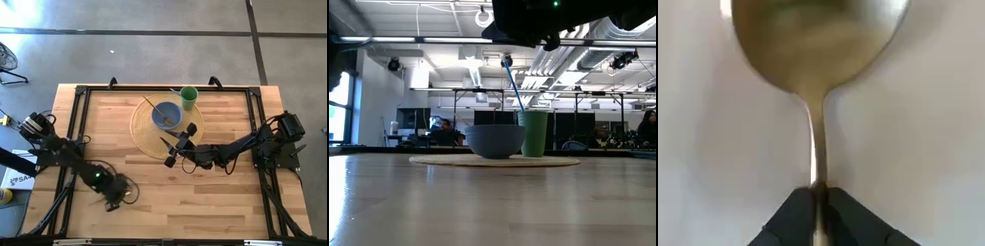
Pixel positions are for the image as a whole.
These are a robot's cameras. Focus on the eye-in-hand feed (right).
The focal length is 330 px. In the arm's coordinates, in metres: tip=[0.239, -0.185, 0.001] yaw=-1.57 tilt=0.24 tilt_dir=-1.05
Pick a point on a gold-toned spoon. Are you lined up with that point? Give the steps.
Gold-toned spoon: pixel (818, 21)
Spot straight below the gripper: (823, 204)
Gap right in the image ≈ -0.003 m
Gap up in the image ≈ 0.057 m
Image right, in the arm's axes = (cos(yaw), sin(yaw)) = (cos(-1.57), sin(-1.57)) = (0.001, -1.000)
Image up, in the arm's axes = (-sin(yaw), cos(yaw)) = (1.000, 0.001)
Move = gap right · image right + gap up · image up = -0.003 · (0.001, -1.000) + 0.057 · (1.000, 0.001) = (0.057, 0.003) m
New position = tip + move = (0.239, -0.185) + (0.057, 0.003) = (0.296, -0.182) m
Distance to move = √(0.057² + 0.003²) = 0.057 m
Lined up (within 0.02 m)? 0.057 ≥ 0.02, so no
